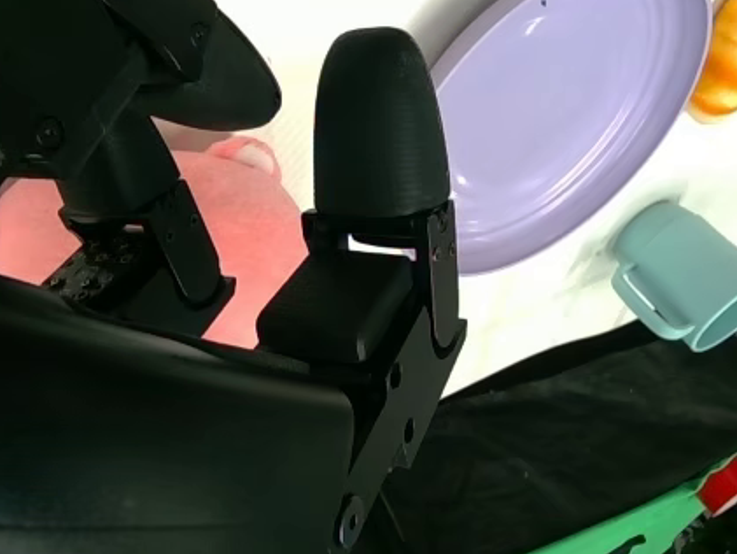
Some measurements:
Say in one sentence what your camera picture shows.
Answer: The picture shows a black robotic gripper over a white surface holding a purple plate, a teal mug and a soft pink item, with a green object on the dark area at the lower right.
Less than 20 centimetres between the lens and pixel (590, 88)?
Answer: no
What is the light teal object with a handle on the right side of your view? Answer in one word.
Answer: Mug
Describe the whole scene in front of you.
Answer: My black gripper fingers take up much of the left side of the view, above a white surface with a pale purple oval plate and a teal mug lying on its side. Something soft and pink is behind the gripper, and part of an orange-yellow item shows at the upper right edge. Below the white surface is a dark area, with a bright green object and a bit of red in the lower right corner.
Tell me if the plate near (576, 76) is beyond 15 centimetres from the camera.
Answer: yes
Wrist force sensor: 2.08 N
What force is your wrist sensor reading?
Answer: My wrist force sensor reads 2.08 N.
